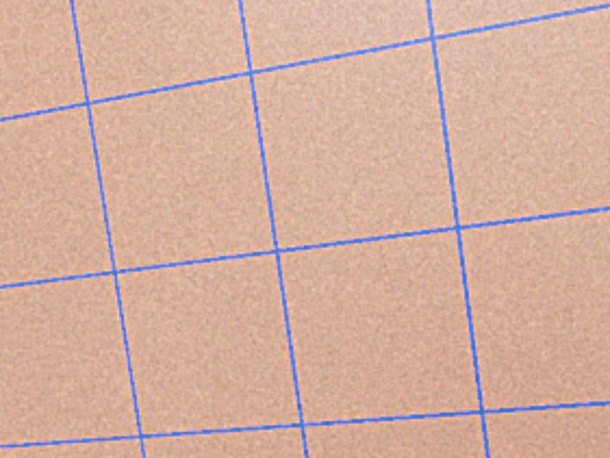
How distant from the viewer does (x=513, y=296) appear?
0.835 ft

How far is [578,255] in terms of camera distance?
0.820ft

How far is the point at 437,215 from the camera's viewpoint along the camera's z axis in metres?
0.26

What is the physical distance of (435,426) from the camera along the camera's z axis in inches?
10.31

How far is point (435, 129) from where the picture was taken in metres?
0.26
